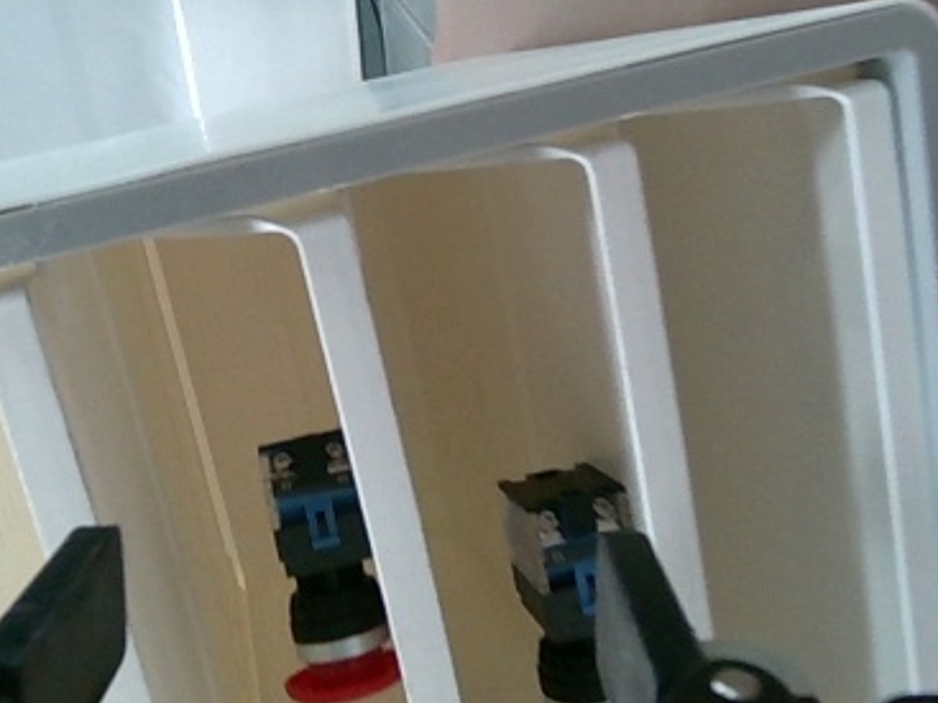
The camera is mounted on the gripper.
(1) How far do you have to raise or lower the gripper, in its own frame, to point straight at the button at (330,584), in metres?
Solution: Down by 0.058 meters.
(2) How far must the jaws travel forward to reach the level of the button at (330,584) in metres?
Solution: 0.131 meters.
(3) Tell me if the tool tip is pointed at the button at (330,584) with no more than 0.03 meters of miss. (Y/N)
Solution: N.
